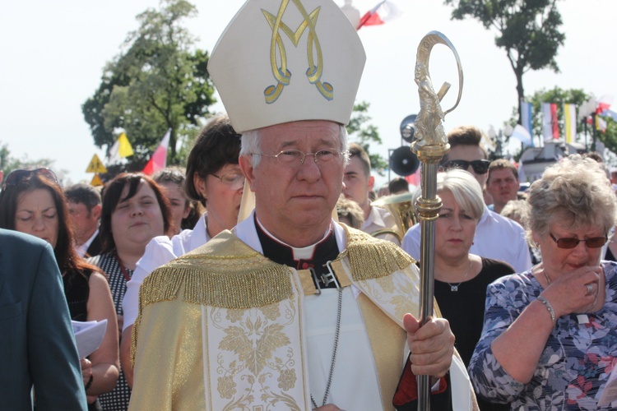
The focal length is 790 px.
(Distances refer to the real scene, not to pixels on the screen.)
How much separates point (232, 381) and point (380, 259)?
79cm

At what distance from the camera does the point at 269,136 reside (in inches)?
118

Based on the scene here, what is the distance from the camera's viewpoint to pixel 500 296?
3523mm

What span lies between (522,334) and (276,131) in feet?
4.34

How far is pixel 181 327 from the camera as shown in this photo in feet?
9.11

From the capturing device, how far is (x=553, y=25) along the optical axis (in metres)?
40.4

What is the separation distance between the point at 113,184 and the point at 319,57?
99.9 inches

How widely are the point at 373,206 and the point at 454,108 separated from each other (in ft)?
15.1

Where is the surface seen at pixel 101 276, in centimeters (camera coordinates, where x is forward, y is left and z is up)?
(405, 106, -37)

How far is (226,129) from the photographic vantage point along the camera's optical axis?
158 inches

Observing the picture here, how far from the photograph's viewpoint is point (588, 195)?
3482 millimetres

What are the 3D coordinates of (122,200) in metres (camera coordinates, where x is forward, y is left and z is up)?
(5.16, 1.22, 0.03)

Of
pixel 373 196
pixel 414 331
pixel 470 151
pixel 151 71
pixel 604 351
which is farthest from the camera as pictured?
pixel 151 71

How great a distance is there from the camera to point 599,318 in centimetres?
339

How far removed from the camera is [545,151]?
59.4 ft

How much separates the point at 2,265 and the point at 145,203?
2.50 metres

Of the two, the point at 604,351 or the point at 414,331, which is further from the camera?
the point at 604,351

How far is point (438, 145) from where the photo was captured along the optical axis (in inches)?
97.0

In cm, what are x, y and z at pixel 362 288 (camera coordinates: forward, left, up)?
(302, -21, -32)

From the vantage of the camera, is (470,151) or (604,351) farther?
(470,151)

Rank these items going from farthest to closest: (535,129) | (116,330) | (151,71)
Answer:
1. (535,129)
2. (151,71)
3. (116,330)

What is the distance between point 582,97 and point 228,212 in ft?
233

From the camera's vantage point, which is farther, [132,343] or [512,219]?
[512,219]
